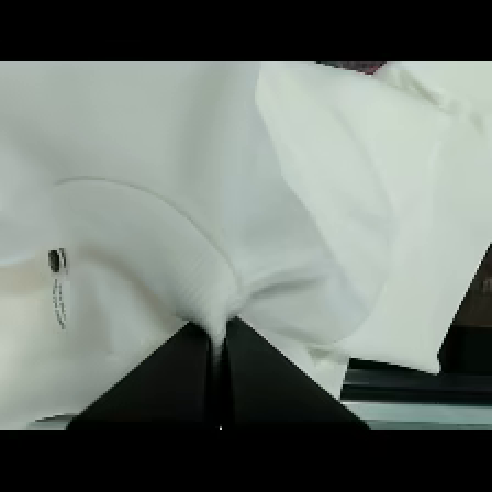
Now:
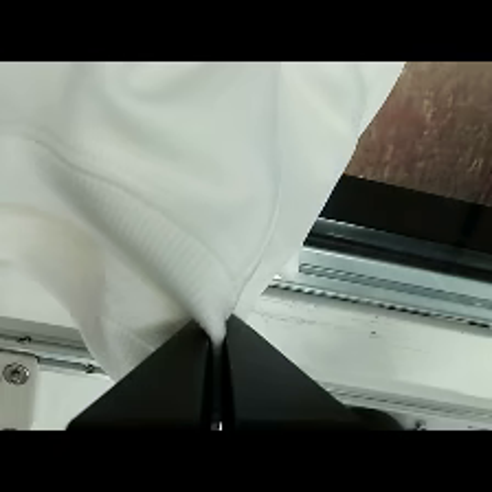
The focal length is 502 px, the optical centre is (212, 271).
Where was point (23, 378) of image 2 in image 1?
out of view
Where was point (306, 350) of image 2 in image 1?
out of view
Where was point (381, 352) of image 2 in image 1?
out of view
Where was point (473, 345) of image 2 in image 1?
out of view
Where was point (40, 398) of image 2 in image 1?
out of view
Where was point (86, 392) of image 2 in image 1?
out of view
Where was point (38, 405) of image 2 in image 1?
out of view
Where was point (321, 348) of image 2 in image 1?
out of view
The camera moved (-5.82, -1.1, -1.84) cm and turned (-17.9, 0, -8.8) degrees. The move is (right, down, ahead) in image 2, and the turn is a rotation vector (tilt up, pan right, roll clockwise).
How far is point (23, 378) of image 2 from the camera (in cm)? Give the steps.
Match in image 1: out of view, so can't triangulate
Estimated depth ≈ 42.9 cm
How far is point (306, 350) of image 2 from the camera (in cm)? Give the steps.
Match in image 1: out of view, so can't triangulate
Estimated depth ≈ 43.3 cm
